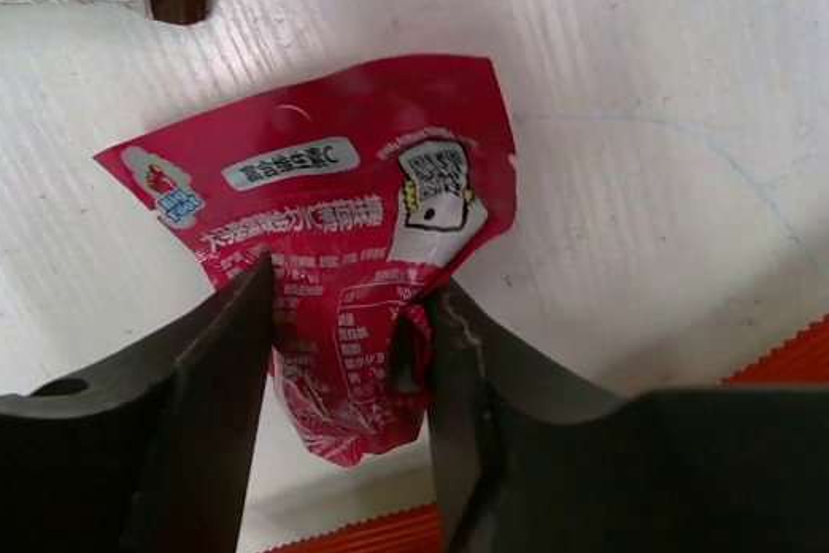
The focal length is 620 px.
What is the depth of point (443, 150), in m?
0.122
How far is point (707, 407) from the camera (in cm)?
3.3
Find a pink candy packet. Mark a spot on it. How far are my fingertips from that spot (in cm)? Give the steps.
Where the fingertips would meet: pixel (347, 277), depth ≈ 14.9 cm
Pink candy packet: pixel (326, 175), depth ≈ 12.7 cm
Forward = object depth - fingertip depth = 12.7 - 14.9 = -2.2 cm
Right of the fingertips ≈ -0.3 cm
Down from the fingertips ≈ -2.3 cm
Total distance = √(forward² + right² + down²) = √((-2.2)² + (-0.3)² + (-2.3)²) = 3.2 cm
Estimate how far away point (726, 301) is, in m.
0.147
